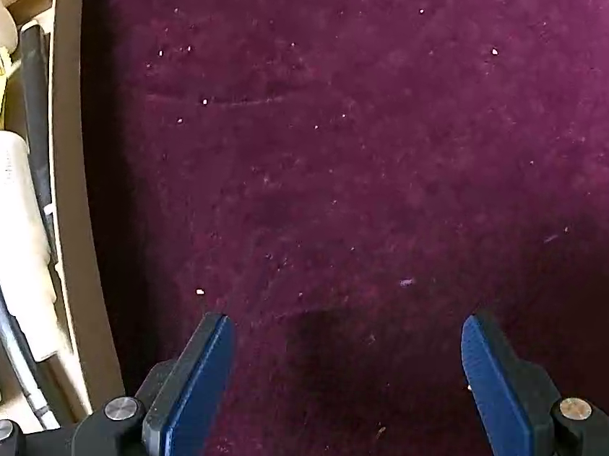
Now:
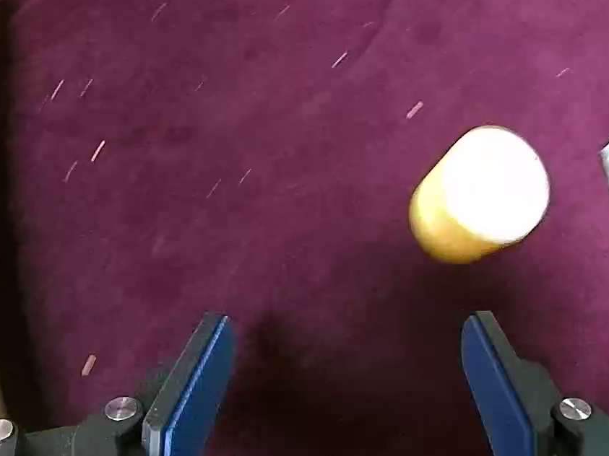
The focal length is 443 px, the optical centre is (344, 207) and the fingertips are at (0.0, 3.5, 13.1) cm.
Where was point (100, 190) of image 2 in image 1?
[205, 143]
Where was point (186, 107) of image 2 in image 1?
[278, 65]
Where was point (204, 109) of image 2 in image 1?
[296, 66]
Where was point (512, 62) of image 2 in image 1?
[580, 10]
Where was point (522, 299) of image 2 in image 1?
[601, 232]
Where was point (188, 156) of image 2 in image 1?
[285, 107]
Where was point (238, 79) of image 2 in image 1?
[325, 38]
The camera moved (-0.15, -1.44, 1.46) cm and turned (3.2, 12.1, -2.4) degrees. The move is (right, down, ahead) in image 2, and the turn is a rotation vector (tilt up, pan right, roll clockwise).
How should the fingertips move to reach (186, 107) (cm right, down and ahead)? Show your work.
Same point in image 1: (278, 65)
Lens distortion: small
Without the rotation = (278, 65) rotated by (-3.2, -12.1, 2.4) degrees = (186, 80)
Shift in y = 80 - 107 = -27 px
Pixels from centre = 80 - 207 = -127 px
Depth = (focal length * move down - pixels from centre * move ahead) / shift = (443 * (-1.44) - (-127) * 1.46) / (-27) = (-637.92 - (-185.42)) / (-27) = -452.5 / (-27) = 16.8 cm
Right of the camera ≈ -6.4 cm
Down from the camera ≈ -4.0 cm
Offset = (right, down, depth) - fingertips = (-6.4, -4.0, 16.8) - (0.0, 3.5, 13.1) = (-6.4, -7.5, 3.7) cm
Is that point where the fingertips would close? no
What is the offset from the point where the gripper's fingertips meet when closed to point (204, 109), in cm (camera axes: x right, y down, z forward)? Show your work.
Same point in image 1: (296, 66)
Lens distortion: small
Without the rotation = (296, 66) rotated by (-3.2, -12.1, 2.4) degrees = (205, 83)
Shift in y = 83 - 109 = -26 px
Pixels from centre = 83 - 207 = -124 px
Depth = (focal length * move down - pixels from centre * move ahead) / shift = (443 * (-1.44) - (-124) * 1.46) / (-26) = (-637.92 - (-181.04)) / (-26) = -456.88 / (-26) = 17.6 cm
Right of the camera ≈ -5.8 cm
Down from the camera ≈ -4.1 cm
Offset = (right, down, depth) - fingertips = (-5.8, -4.1, 17.6) - (0.0, 3.5, 13.1) = (-5.8, -7.6, 4.5) cm
Is that point where the fingertips would close? no
